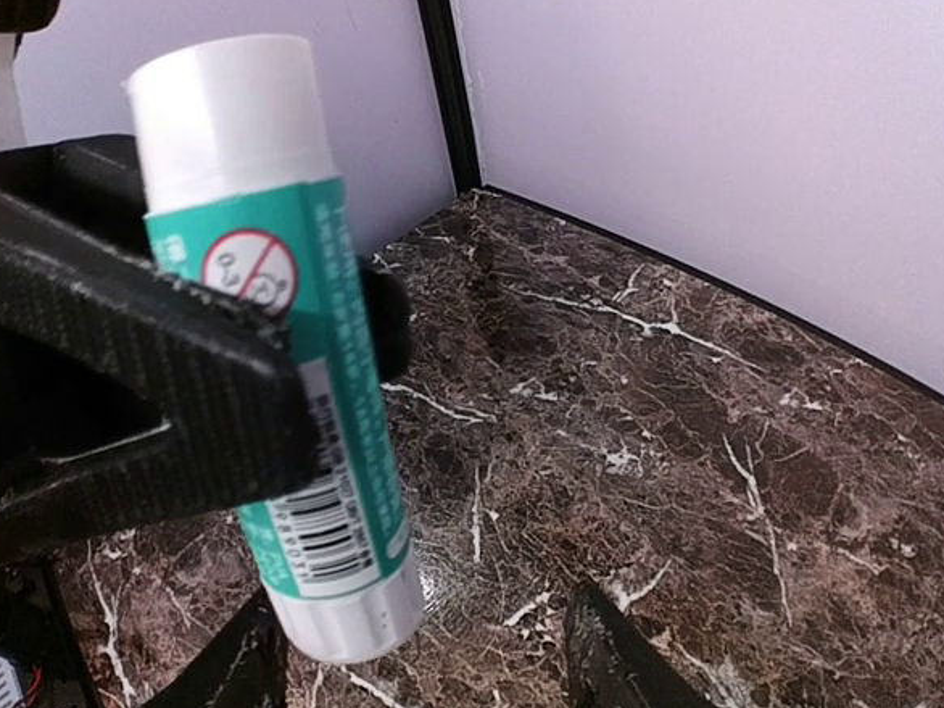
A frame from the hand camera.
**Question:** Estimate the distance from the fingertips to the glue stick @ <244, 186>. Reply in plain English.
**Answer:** The Euclidean distance from the gripper fingertips to the glue stick @ <244, 186> is 8.1 cm.

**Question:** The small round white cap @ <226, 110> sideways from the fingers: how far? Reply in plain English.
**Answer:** The horizontal offset in the image from the tool tip to the small round white cap @ <226, 110> is 2.0 cm to the left.

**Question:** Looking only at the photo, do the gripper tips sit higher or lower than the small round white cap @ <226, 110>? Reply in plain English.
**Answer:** In the photo, the gripper tips appear lower than the small round white cap @ <226, 110>.

